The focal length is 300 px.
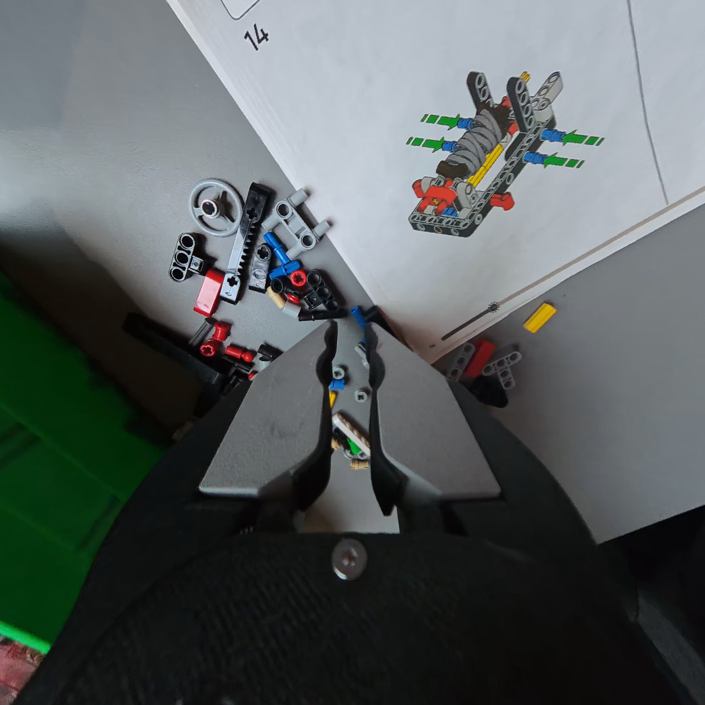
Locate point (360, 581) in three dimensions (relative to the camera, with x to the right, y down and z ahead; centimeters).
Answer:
(0.1, 3.7, 4.7)

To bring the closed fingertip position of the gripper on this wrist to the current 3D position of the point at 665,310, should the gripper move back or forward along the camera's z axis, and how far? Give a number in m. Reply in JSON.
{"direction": "forward", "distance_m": 0.020}

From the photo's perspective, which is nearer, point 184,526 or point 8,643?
point 184,526

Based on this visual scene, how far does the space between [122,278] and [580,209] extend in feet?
0.739

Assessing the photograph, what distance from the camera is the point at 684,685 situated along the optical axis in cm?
38.5

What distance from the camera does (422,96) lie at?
0.122 meters

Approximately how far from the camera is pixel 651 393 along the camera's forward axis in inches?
7.75

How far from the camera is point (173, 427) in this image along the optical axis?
18.1cm

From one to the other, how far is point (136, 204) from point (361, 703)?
17.5 centimetres

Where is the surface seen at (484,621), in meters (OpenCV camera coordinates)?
(0.019, 0.039, 0.043)

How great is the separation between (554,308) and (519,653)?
163 mm

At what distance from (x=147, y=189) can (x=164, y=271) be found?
1.38 inches

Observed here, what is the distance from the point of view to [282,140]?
125mm

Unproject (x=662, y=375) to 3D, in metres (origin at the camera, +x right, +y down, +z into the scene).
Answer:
(0.200, 0.015, 0.191)

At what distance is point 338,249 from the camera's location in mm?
145

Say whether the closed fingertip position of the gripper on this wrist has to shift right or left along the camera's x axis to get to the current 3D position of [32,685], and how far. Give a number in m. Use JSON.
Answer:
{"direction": "left", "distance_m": 0.044}

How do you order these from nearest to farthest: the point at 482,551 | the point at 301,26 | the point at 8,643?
the point at 482,551, the point at 301,26, the point at 8,643

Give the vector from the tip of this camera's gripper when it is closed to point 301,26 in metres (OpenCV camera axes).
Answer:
(-0.019, -0.107, -0.041)

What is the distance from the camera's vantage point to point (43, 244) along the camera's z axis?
0.445 feet

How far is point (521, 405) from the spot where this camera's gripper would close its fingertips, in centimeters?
12.8

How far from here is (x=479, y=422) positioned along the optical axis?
81mm

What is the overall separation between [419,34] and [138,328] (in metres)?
0.176

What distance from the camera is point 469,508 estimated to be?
0.201 ft

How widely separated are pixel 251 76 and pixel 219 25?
0.017 m

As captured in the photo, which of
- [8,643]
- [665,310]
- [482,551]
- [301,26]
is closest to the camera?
[482,551]

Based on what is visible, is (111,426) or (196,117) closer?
(196,117)

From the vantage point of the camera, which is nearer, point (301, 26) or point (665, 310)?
point (301, 26)
